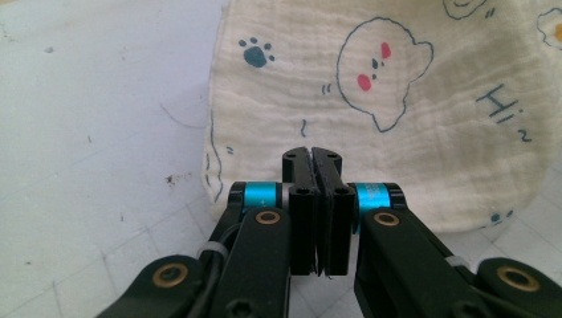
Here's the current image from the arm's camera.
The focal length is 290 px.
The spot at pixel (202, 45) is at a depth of 203mm.
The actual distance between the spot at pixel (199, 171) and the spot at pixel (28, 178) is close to 85mm.
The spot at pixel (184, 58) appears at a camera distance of 194mm.
